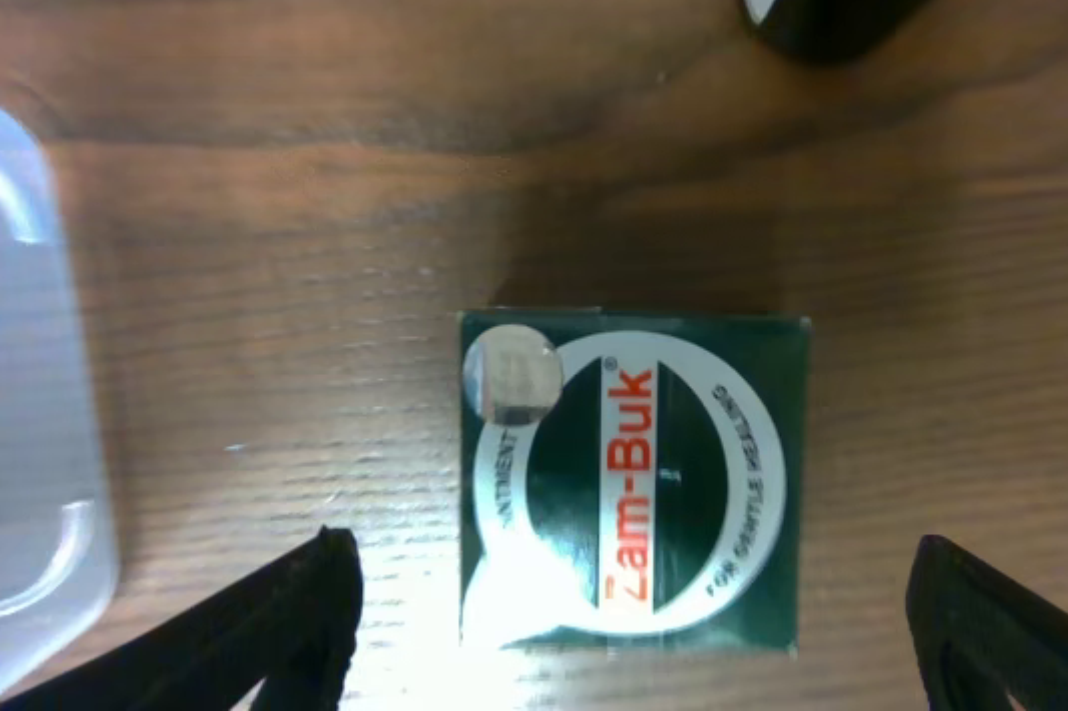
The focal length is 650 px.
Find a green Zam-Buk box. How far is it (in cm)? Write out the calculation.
Location: (632, 411)
Edges: (463, 477), (800, 482)
Apparent size = √((800 − 463)² + (482 − 477)²) = 337 px
Physical size ≈ 6.0 cm
Depth = focal length × physical size / apparent size = 650 × 6.0 / 337 = 11.6 cm
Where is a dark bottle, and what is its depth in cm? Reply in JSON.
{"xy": [824, 27], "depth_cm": 13.3}
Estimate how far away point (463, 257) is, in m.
0.136
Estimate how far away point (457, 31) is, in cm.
13.2
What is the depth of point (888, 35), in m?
0.135
